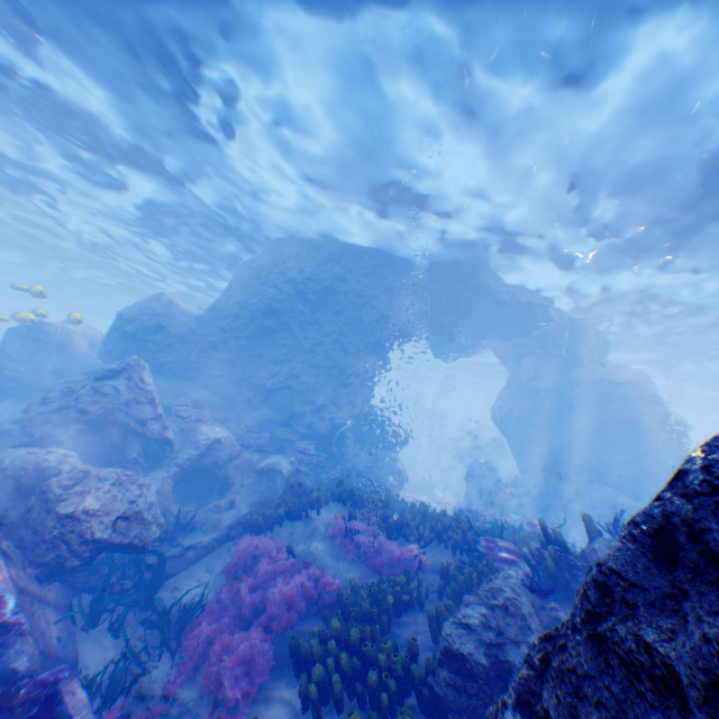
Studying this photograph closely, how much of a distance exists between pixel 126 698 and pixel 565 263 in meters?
19.1

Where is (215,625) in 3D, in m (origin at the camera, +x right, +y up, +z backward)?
(-2.69, -4.95, -6.70)

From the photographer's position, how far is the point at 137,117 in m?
11.6

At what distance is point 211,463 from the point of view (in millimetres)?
11961

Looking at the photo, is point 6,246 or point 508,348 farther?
point 6,246

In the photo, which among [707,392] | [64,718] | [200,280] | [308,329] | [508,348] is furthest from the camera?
[707,392]

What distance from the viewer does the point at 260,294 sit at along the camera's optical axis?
16375 mm

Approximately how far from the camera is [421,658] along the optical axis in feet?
19.2

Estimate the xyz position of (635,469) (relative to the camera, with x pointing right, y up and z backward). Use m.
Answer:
(15.26, -6.06, -19.89)

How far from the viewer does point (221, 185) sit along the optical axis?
48.0 feet

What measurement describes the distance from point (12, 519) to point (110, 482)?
1.75 m

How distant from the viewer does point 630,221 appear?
12.5 meters

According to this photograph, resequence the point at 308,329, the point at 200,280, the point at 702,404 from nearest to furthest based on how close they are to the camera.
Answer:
1. the point at 308,329
2. the point at 200,280
3. the point at 702,404

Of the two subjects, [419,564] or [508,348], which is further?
[508,348]

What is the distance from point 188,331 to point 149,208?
6.90 m

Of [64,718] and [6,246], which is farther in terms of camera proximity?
[6,246]

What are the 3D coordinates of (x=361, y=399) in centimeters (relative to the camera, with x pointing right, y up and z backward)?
(8, -191, -1717)

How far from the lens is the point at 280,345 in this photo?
16969mm

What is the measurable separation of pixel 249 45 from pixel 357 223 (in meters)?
7.59

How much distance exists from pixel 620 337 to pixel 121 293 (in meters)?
43.5

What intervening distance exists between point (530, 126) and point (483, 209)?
12.4ft

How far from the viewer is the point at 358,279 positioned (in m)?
17.6

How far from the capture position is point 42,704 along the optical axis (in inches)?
169
